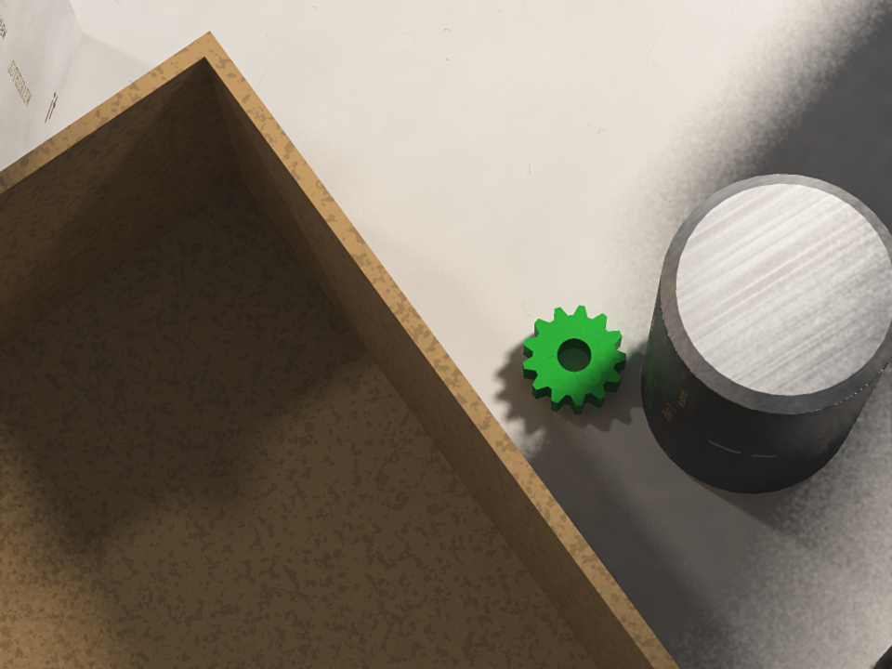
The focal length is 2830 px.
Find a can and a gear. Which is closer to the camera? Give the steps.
Can: pixel (767, 332), depth ≈ 74.6 cm
Gear: pixel (581, 339), depth ≈ 85.9 cm
Comparison: 74.6 < 85.9
Closer: can
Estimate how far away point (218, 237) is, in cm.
88.0
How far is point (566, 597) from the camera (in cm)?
80.5
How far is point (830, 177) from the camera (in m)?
0.883
